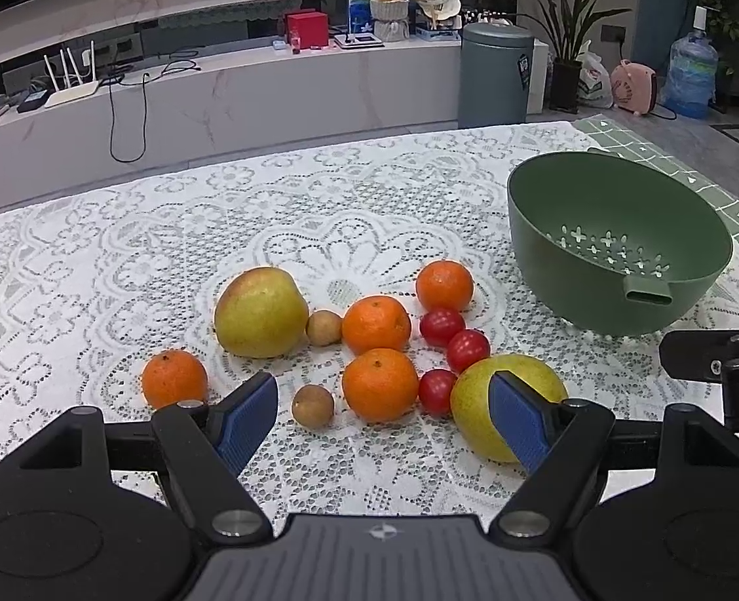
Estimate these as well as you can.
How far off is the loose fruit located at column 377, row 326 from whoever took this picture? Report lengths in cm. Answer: 32.5
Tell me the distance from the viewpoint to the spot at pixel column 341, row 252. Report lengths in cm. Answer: 44.3
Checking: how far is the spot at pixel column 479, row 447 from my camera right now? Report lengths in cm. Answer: 26.1
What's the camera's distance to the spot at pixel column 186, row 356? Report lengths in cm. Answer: 30.5
